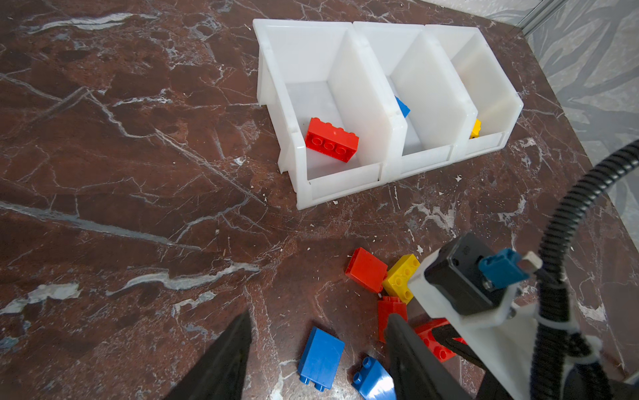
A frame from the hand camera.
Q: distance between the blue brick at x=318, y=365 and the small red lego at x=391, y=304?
93 millimeters
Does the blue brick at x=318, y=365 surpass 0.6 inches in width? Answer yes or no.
yes
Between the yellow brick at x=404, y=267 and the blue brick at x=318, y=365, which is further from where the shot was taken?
the yellow brick
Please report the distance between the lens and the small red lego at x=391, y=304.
241 millimeters
